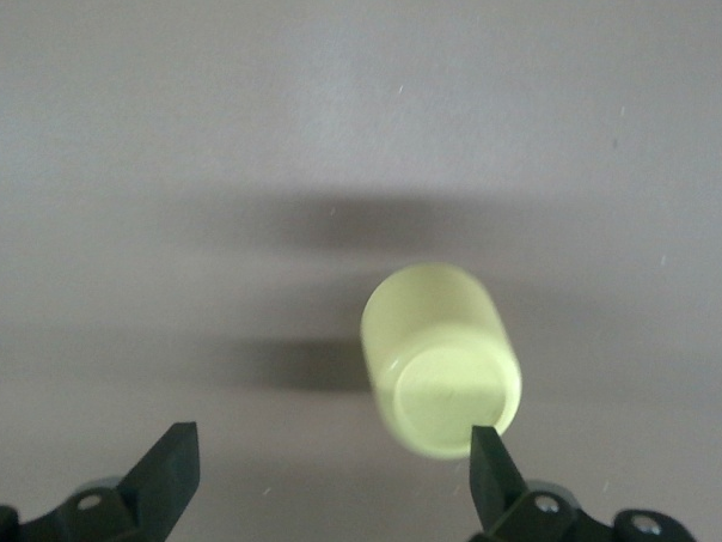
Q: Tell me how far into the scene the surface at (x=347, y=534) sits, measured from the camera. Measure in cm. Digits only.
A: 28.7
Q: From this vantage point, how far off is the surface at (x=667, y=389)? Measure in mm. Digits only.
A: 261
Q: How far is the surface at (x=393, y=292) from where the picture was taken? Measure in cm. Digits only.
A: 22.6
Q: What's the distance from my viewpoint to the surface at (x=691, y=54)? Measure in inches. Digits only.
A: 9.0
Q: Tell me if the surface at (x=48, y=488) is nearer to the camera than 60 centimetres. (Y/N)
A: Y.
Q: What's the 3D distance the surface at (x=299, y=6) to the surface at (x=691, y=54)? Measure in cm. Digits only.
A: 20.0
